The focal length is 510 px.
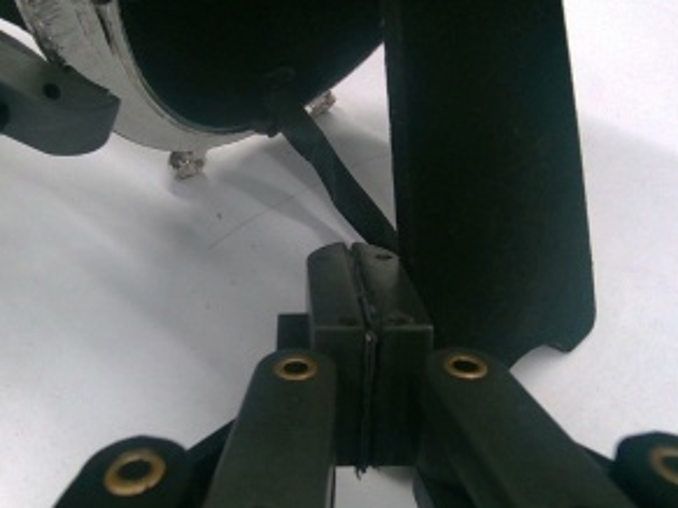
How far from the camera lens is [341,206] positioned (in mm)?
157

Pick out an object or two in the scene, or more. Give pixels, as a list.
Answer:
- thin black ribbon (332, 185)

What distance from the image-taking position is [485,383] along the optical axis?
0.066 metres

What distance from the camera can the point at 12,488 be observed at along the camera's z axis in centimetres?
10.7

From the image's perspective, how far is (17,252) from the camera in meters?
0.145

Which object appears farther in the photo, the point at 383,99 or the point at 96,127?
the point at 383,99

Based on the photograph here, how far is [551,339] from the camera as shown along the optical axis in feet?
0.460

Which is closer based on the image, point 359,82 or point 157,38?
point 157,38

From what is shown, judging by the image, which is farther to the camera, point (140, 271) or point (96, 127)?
point (140, 271)

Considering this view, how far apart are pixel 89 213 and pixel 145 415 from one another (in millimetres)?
71

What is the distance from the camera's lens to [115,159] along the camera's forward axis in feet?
0.564

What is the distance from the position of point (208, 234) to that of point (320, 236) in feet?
0.114

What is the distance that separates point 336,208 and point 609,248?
0.088 m

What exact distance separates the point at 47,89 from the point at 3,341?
0.073 m

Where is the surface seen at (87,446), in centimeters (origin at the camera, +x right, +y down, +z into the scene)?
(-5.9, 4.5, 11.4)

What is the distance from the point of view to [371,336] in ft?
0.243

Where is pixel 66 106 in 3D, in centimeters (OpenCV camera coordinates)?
(-5.1, -2.8, 9.2)

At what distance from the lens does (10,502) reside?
10.6 centimetres
